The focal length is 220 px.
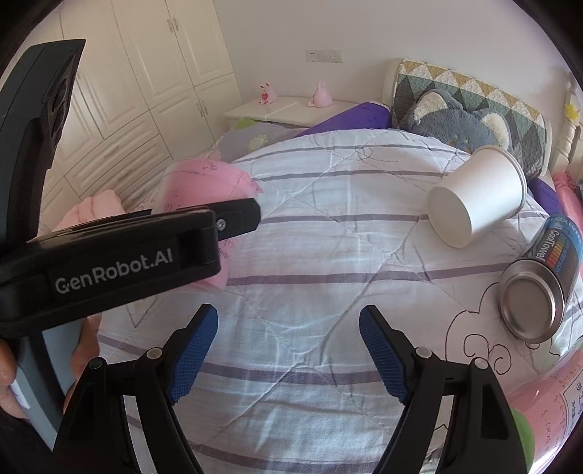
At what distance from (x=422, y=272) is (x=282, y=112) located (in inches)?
49.46

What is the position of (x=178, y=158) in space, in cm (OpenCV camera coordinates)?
(-89.3, -74.8, 158.6)

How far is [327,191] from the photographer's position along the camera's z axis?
21.3 cm

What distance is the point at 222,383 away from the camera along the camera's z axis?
0.120m

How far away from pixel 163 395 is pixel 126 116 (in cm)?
182.0

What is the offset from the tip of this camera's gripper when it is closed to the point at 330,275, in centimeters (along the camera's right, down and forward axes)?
(3.0, -1.8, 2.8)

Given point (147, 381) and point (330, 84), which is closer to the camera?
point (147, 381)

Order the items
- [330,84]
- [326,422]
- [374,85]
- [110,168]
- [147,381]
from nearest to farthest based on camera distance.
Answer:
[147,381]
[326,422]
[374,85]
[330,84]
[110,168]

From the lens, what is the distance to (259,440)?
0.312 feet

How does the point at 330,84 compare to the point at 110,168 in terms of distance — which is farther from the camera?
the point at 110,168

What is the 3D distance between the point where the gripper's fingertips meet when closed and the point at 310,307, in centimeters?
2.1

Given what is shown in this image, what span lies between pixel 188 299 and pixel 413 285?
6.68 inches

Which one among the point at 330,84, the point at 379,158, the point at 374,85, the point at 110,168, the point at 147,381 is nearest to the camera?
the point at 147,381

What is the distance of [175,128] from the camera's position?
1422mm

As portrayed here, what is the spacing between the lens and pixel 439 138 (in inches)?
21.35

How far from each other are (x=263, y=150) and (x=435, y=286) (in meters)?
0.272

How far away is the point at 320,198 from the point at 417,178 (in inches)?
4.45

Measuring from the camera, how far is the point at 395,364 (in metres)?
0.066

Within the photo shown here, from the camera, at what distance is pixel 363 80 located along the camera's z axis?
88.3 centimetres

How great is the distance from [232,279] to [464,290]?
179 mm

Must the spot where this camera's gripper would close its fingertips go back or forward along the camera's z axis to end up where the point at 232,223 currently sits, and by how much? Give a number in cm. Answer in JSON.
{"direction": "back", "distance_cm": 2.2}

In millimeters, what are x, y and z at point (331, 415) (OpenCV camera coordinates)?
(25, 93, 100)

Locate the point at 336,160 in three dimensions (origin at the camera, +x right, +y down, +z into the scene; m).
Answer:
(0.058, -0.105, 0.246)

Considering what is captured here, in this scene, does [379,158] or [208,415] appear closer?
[208,415]

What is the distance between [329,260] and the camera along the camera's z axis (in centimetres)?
16.5

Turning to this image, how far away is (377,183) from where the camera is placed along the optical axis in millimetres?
210

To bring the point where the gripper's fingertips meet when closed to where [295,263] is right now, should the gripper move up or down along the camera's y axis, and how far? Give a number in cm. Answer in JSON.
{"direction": "up", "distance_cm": 2.7}
